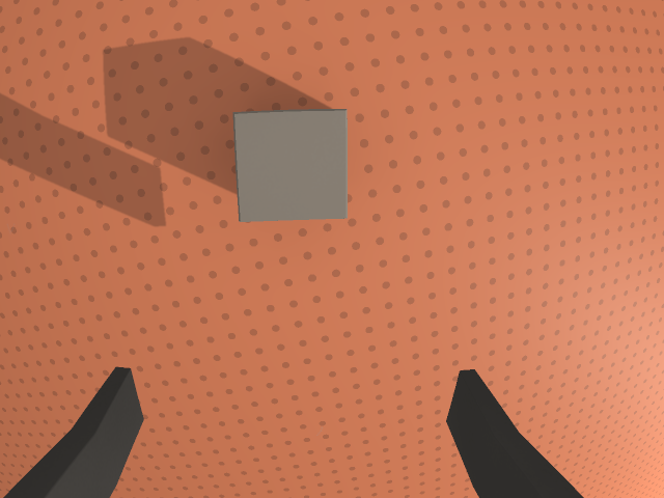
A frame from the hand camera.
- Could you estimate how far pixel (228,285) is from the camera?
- 155 millimeters
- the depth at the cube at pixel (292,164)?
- 112 millimeters
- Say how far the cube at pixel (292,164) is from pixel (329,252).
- 50 millimeters
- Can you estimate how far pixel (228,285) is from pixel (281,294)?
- 21 millimeters
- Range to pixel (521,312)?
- 173 millimeters
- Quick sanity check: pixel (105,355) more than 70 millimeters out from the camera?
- yes
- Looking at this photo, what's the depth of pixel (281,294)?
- 158 millimeters
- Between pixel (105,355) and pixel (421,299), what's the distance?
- 140 millimeters
